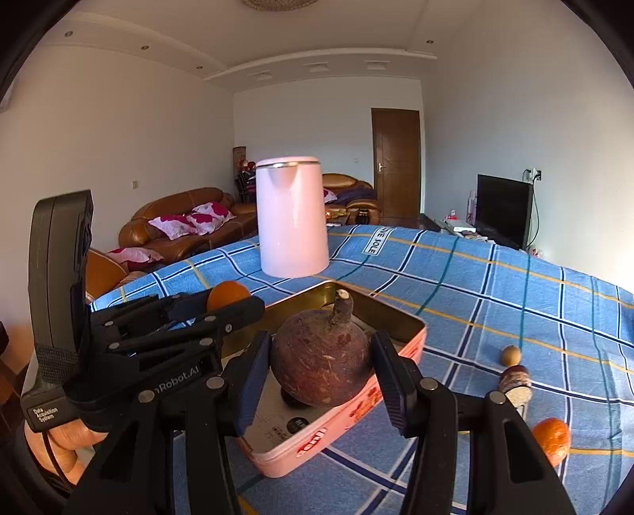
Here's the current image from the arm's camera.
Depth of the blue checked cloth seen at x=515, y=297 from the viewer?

29.6 cm

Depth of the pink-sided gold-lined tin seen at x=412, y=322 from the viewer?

23.4 cm

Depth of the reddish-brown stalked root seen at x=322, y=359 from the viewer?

9.5 cm

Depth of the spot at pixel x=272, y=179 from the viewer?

37.6 cm

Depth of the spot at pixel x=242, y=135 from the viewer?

390.9 cm

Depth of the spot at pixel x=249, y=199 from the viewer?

377.7 cm

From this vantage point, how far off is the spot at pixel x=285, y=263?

43.2 cm

